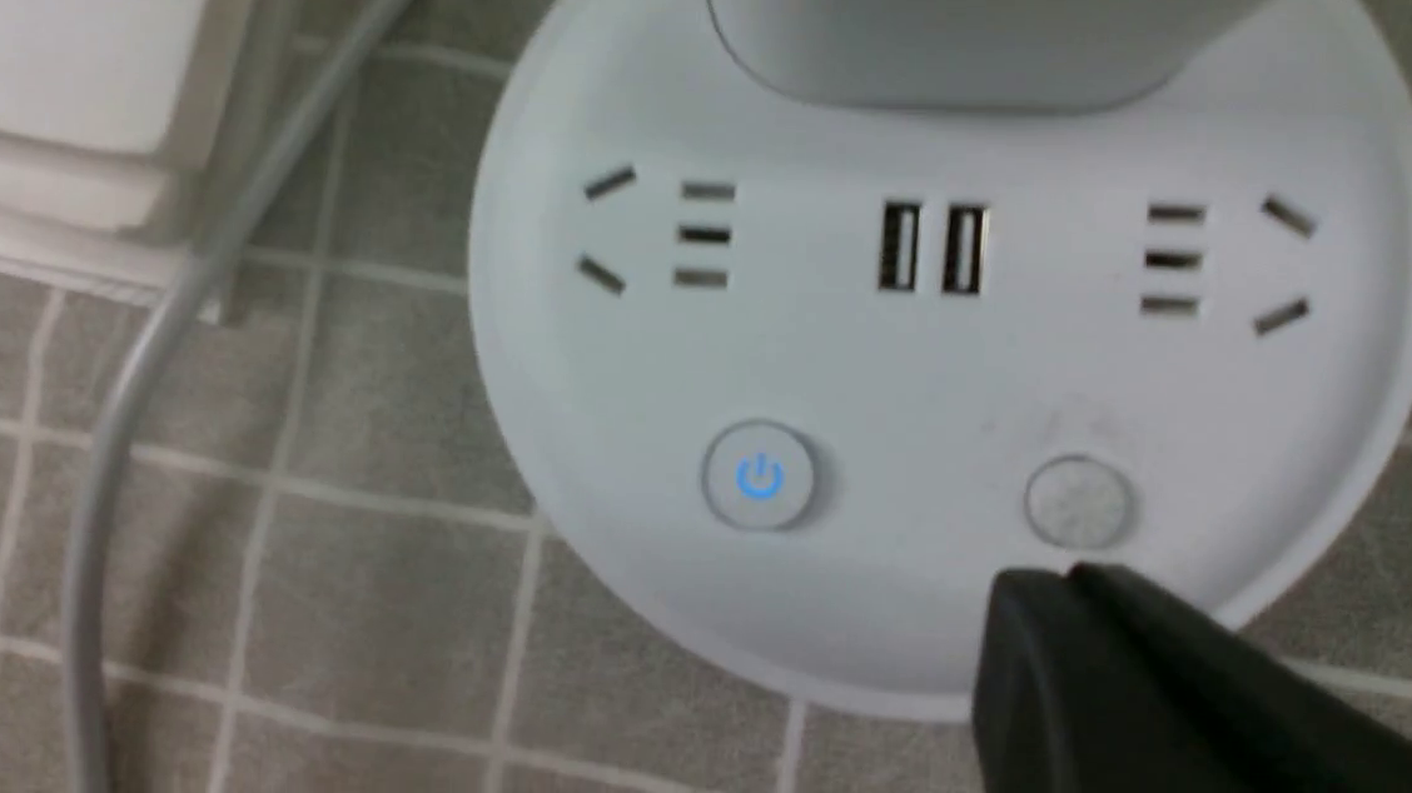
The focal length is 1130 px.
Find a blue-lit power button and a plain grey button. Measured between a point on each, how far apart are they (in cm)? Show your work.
Blue-lit power button: pixel (760, 477), depth ~ 15.6 cm
Plain grey button: pixel (1080, 502), depth ~ 15.2 cm
Difference in the image plane ~ 4.2 cm
Depth difference = 15.6 - 15.2 = 0.4 cm
Straight-line distance = sqrt(difference in the image plane**2 + depth difference**2) = sqrt(4.2**2 + 0.4**2) = 4.2 cm
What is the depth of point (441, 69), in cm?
19.3
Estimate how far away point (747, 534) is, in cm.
15.7
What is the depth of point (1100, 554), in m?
0.152
